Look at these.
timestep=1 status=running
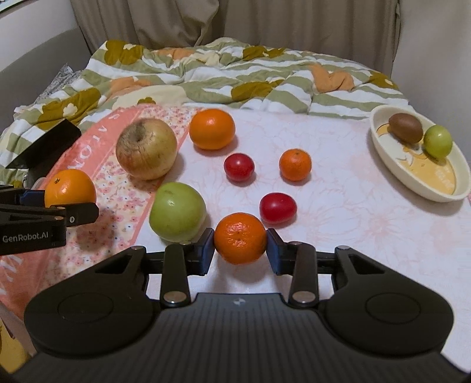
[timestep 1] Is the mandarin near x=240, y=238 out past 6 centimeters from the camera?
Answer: Yes
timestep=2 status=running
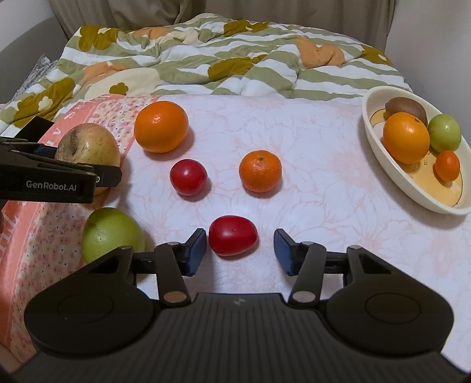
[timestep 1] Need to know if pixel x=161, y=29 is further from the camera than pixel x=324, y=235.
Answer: Yes
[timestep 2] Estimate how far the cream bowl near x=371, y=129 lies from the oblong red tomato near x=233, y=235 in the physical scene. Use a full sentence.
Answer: From the oblong red tomato near x=233, y=235 to the cream bowl near x=371, y=129 it is 16.4 centimeters.
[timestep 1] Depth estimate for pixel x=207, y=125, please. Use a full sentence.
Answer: From where the picture was taken, pixel x=207, y=125 is about 25.0 centimeters away.
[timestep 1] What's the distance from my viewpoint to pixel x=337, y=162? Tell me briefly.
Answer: The z-distance from the camera to pixel x=337, y=162 is 25.3 centimeters.
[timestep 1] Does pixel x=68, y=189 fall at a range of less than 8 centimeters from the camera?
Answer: No
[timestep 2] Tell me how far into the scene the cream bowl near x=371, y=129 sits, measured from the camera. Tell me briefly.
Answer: The depth at the cream bowl near x=371, y=129 is 18.2 centimeters.
